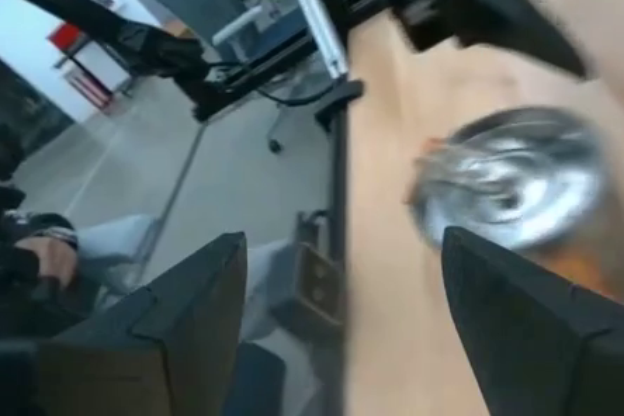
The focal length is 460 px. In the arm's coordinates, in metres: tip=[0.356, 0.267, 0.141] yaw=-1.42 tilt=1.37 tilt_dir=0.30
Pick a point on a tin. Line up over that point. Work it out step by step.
Tin: at (513, 196)
Going straight down, the gripper lands: below the image
Gap right in the image ~ 0.037 m
Gap up in the image ~ 0.052 m
Image right, in the arm's axes = (cos(yaw), sin(yaw)) = (cos(-1.42), sin(-1.42)) = (0.150, -0.989)
Image up, in the arm's axes = (-sin(yaw), cos(yaw)) = (0.989, 0.150)
Move = gap right * image right + gap up * image up = 0.037 * (0.150, -0.989) + 0.052 * (0.989, 0.150) = (0.057, -0.029) m
Goal = tip + move = (0.356, 0.267) + (0.057, -0.029) = (0.413, 0.238) m
Distance to move = sqrt(0.057**2 + (-0.029)**2) = 0.064 m
Lined up before moving (within 0.02 m)? 0.064 >= 0.02, so no
